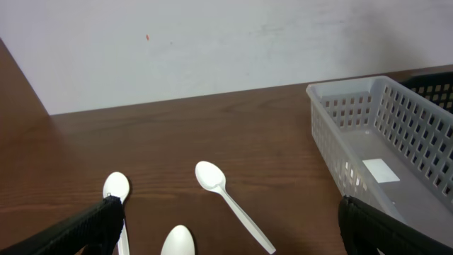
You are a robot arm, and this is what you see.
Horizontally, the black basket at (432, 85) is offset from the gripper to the right.
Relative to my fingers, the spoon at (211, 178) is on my left.
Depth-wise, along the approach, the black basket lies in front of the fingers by 27.0 cm.
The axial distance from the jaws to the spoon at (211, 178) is 19.5 cm.
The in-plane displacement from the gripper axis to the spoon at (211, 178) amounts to 2.4 cm left and 13.8 cm down.
